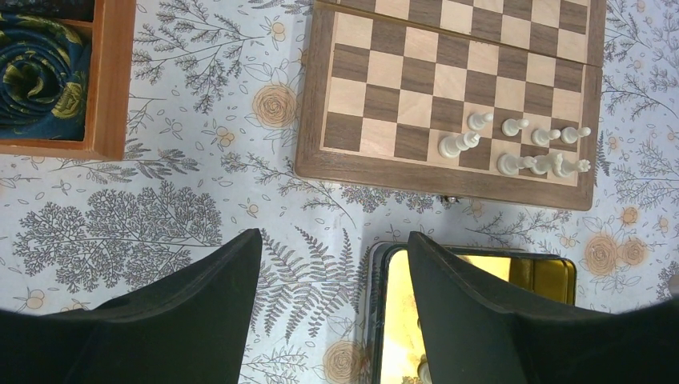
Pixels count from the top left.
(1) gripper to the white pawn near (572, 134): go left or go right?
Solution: I'm going with right.
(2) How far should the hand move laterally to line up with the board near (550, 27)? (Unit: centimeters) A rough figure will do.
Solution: 21 centimeters right, roughly.
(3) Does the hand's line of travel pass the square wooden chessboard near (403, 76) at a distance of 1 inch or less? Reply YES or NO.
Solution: NO
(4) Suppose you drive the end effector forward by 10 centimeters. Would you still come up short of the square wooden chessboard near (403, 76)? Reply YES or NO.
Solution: YES
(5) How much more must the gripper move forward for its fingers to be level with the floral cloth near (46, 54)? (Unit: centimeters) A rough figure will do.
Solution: It's 15 centimeters.
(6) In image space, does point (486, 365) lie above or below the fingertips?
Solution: Point (486, 365) appears below the fingertips in the frame.
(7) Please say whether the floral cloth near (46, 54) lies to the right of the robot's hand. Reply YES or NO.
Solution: NO
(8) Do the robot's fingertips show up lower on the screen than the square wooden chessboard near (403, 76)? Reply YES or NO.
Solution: YES.
